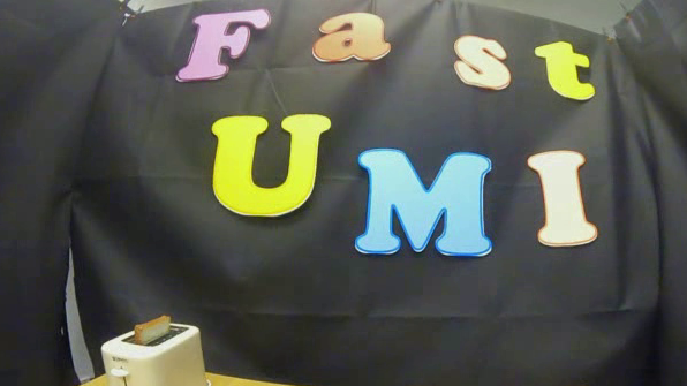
- distance camera to the white toaster @ 155,372: 51.6 cm
- distance camera to pixel 594,340: 67.1 cm
- distance camera to pixel 271,299: 86.1 cm
- distance camera to pixel 321,33: 105.5 cm
- distance camera to pixel 292,346: 82.4 cm
- distance camera to pixel 362,129: 93.3 cm
